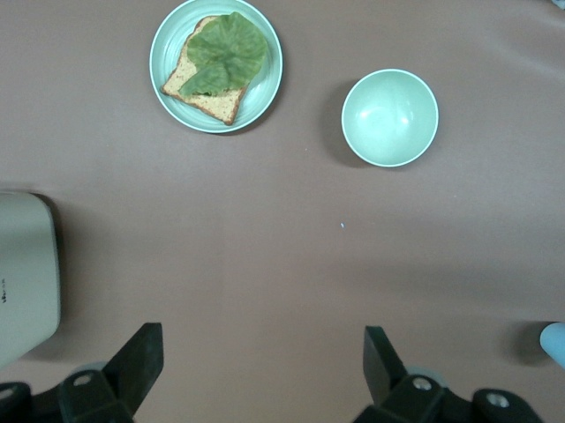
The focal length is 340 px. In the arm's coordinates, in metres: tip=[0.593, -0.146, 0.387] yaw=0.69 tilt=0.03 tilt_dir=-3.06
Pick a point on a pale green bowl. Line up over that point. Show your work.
Pale green bowl: at (389, 114)
Going straight down, the gripper lands at: (285, 237)
Gap right in the image ≈ 0.160 m
Gap up in the image ≈ 0.187 m
Image right, in the arm's axes = (cos(yaw), sin(yaw)) = (cos(0.69), sin(0.69)) = (0.771, 0.637)
Image up, in the arm's axes = (-sin(yaw), cos(yaw)) = (-0.637, 0.771)
Move = gap right · image right + gap up · image up = 0.160 · (0.771, 0.637) + 0.187 · (-0.637, 0.771) = (0.004, 0.246) m
Goal = tip + move = (0.593, -0.146) + (0.004, 0.246) = (0.597, 0.100) m
Distance to move = √(0.004² + 0.246²) = 0.246 m
Lined up already (within 0.02 m)? 0.246 ≥ 0.02, so no
